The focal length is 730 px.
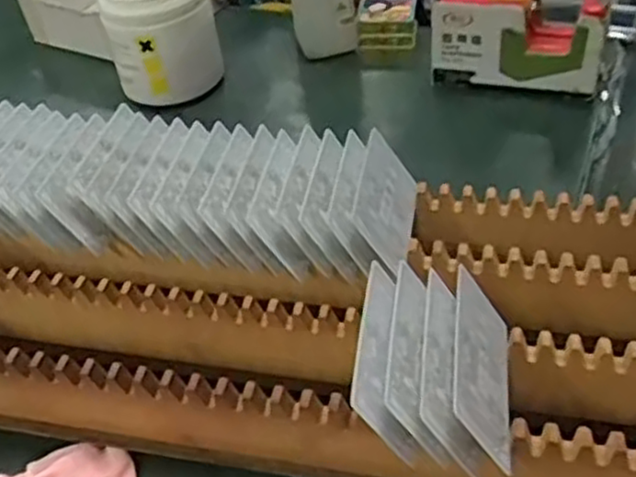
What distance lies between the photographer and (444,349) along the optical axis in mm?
337

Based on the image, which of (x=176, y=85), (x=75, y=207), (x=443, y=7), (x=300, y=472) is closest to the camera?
(x=300, y=472)

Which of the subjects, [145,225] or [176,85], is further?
[176,85]

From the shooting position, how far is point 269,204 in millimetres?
407

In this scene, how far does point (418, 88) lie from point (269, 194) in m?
0.267

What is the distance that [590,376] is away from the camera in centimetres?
36.8

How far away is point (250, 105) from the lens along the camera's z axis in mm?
657

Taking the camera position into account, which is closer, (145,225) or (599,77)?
(145,225)

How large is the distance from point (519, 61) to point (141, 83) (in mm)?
319

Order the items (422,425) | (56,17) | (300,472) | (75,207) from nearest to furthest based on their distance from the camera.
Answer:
(422,425) → (300,472) → (75,207) → (56,17)

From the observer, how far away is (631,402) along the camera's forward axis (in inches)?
14.63

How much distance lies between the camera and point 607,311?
1.344 ft

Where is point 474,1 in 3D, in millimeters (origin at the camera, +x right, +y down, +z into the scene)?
(125, -189, 584)

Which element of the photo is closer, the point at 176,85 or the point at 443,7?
the point at 443,7

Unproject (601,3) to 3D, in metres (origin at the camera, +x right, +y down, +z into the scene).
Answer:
(0.209, -0.174, 0.541)

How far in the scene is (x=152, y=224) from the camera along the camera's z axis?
1.350 feet

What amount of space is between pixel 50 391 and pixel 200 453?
85 millimetres

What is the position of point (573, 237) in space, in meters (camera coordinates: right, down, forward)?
(0.152, -0.001, 0.438)

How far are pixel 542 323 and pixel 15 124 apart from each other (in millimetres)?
349

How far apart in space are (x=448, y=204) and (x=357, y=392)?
0.173 meters

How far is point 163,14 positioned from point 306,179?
0.264 meters

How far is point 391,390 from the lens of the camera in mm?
317

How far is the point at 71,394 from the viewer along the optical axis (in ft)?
1.235
